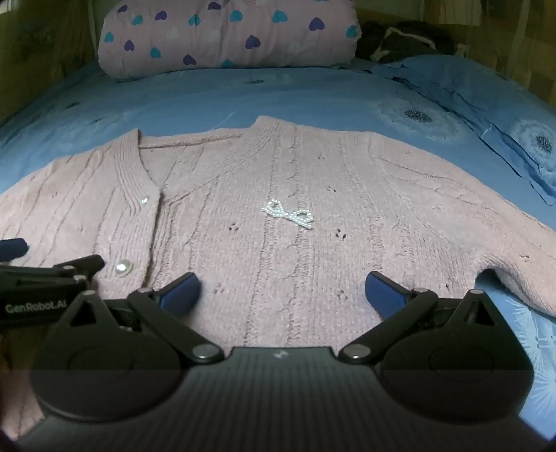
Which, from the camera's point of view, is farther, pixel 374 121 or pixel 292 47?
pixel 292 47

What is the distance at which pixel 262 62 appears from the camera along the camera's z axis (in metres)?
0.676

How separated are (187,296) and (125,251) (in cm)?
7.5

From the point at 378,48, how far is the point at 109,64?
1.108m

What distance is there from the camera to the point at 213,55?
0.647 m

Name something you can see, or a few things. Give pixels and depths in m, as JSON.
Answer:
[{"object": "blue pillow", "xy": [487, 104], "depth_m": 0.372}, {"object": "pearl bow", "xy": [291, 216], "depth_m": 0.185}]

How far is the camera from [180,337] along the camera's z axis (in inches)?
2.40

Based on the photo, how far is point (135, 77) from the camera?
71.9 cm

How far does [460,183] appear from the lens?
219 mm

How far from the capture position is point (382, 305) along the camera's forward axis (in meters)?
0.111

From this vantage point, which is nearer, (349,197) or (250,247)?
(250,247)

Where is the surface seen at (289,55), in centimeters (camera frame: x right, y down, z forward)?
(2.2, -47.1, 65.5)

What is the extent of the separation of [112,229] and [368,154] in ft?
0.813

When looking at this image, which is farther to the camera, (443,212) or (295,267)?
(443,212)

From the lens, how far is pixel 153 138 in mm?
303

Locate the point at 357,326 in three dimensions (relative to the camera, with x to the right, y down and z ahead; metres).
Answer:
(0.040, 0.059, 0.124)

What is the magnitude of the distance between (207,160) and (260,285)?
15.8cm

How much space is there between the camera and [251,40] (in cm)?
61.4
